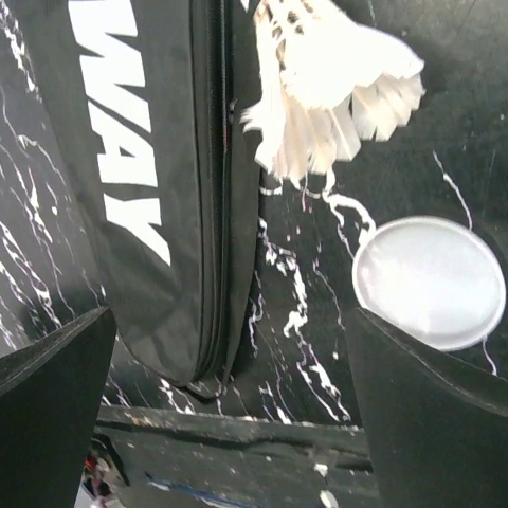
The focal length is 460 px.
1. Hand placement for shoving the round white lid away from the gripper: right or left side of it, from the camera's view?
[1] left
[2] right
1
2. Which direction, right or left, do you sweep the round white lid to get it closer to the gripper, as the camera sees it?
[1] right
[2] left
2
